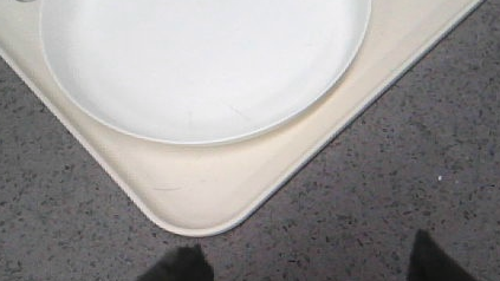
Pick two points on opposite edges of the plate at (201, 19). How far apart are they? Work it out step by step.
Actual size ≈ 18.1 cm
Opposite edges: (40, 21), (367, 21)
Apparent size = 367 - 40 = 327 px
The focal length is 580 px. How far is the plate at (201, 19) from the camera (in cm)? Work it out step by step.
Depth = focal length × actual size / apparent size = 580 × 18.1 / 327 = 32.1 cm
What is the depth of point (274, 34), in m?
0.332
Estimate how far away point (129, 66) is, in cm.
32.8
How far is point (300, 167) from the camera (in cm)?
29.7
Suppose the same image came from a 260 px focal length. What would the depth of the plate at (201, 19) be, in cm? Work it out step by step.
Depth = focal length × actual size / apparent size = 260 × 18.1 / 327 = 14.4 cm
